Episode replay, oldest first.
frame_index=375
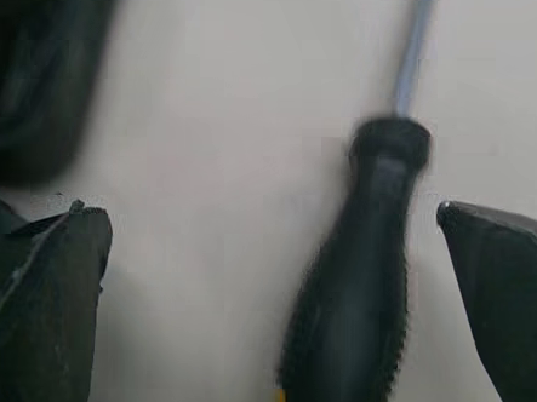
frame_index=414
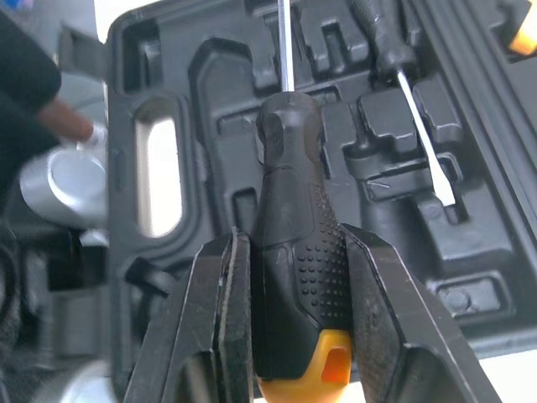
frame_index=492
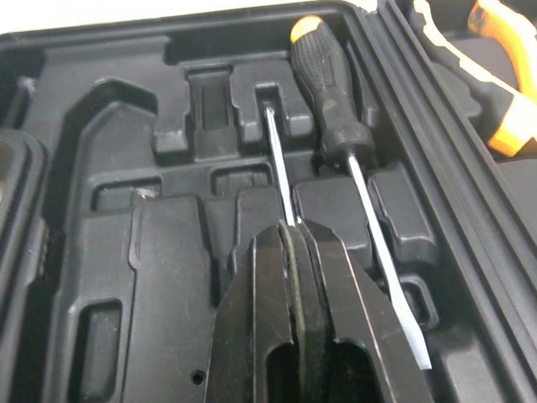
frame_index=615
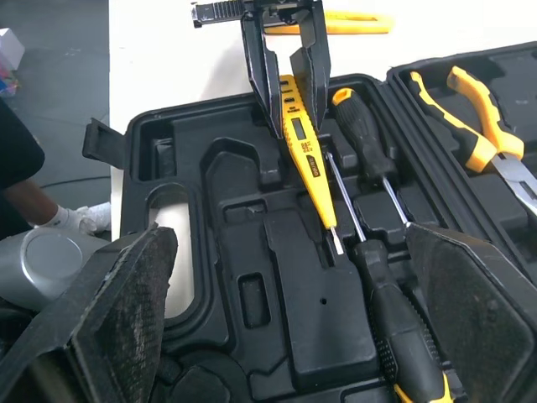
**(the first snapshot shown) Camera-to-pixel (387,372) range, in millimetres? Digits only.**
93

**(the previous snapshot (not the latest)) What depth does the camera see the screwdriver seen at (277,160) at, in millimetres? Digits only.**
125

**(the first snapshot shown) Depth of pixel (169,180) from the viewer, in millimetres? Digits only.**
129

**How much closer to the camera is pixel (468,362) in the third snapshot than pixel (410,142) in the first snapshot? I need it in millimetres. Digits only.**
34

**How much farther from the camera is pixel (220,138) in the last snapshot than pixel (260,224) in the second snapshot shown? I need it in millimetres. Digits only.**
145

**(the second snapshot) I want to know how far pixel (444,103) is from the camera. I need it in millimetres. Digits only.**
156

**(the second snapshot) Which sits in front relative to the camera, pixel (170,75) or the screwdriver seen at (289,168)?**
screwdriver seen at (289,168)

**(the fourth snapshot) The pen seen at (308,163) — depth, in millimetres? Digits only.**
193

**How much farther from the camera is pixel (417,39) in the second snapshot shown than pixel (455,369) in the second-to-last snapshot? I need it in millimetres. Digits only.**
87

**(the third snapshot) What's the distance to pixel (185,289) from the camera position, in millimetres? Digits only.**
100

